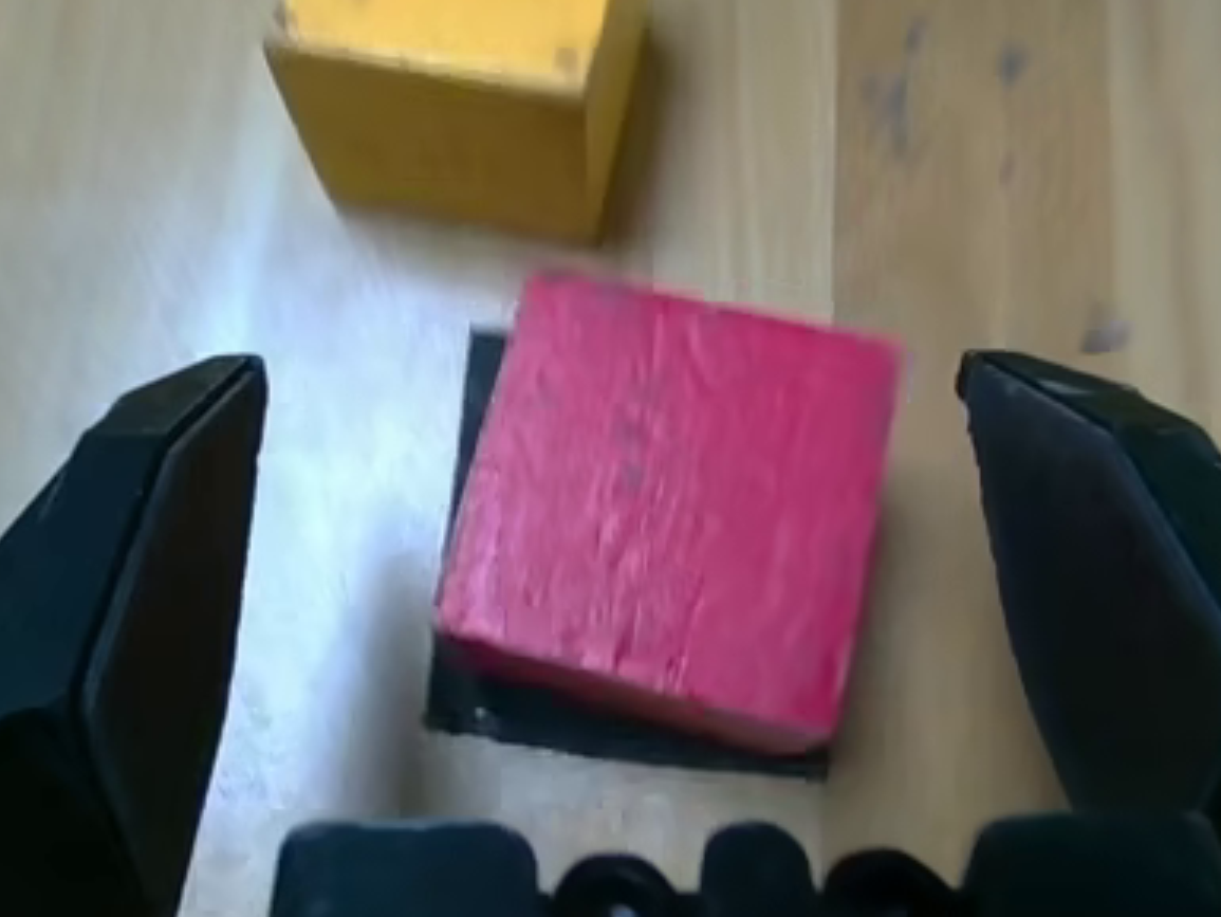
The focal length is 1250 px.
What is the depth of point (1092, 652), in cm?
9.7
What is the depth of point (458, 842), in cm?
6.3
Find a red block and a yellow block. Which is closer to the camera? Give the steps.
Red block: at (667, 512), depth ≈ 12.3 cm
Yellow block: at (455, 42), depth ≈ 14.7 cm
Depths: 12.3 < 14.7
Closer to the camera: red block
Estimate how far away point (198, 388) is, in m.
0.111
